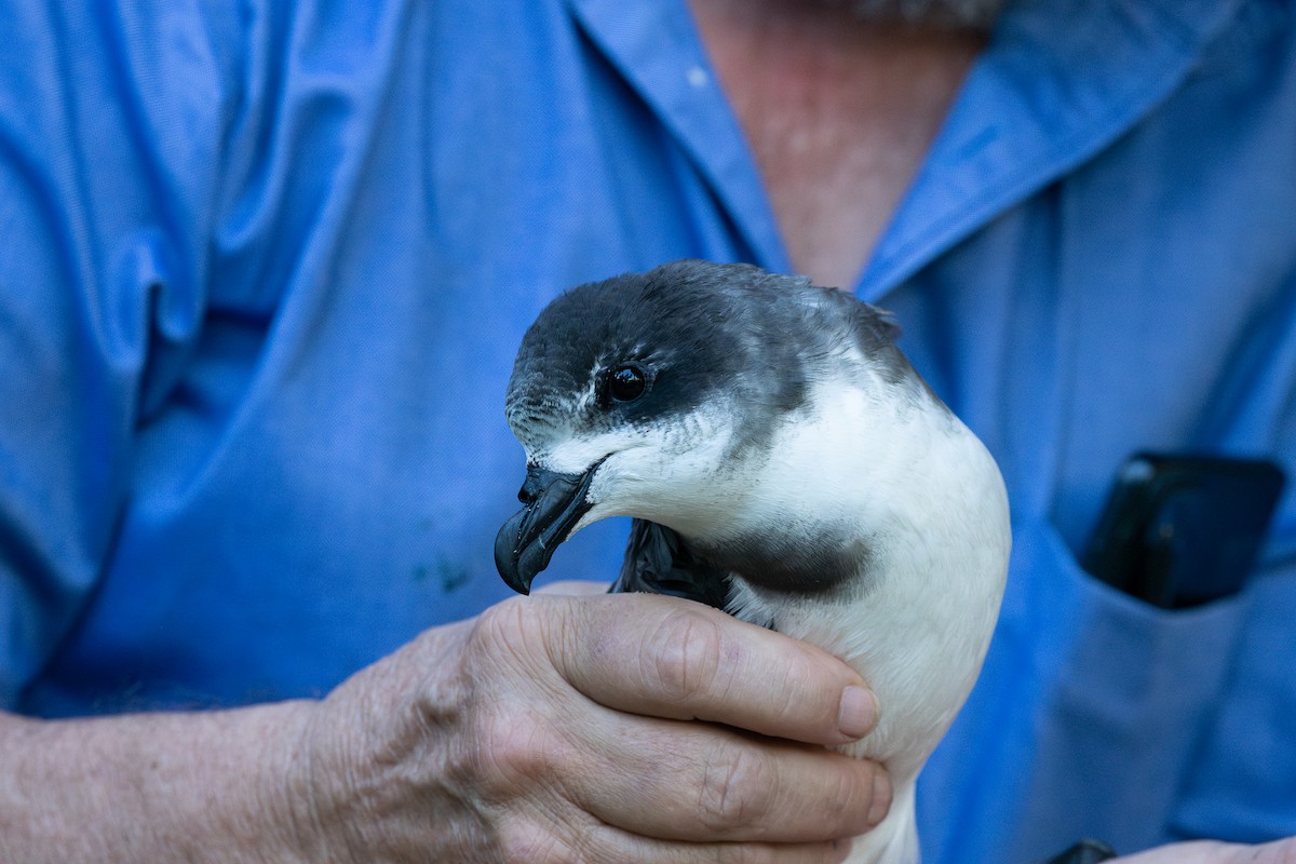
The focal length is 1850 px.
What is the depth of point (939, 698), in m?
0.395
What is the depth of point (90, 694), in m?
0.501
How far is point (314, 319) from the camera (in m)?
0.476
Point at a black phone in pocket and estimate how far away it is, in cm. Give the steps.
Pixel: (1182, 527)
Edges: (1087, 569), (1283, 478)
Span in the image = √((1283 - 1087)² + (569 - 478)²) = 216 px
True span ≈ 6.0 cm
Depth = focal length · true span / span in the image = 1850 · 6.0 / 216 = 51.4 cm
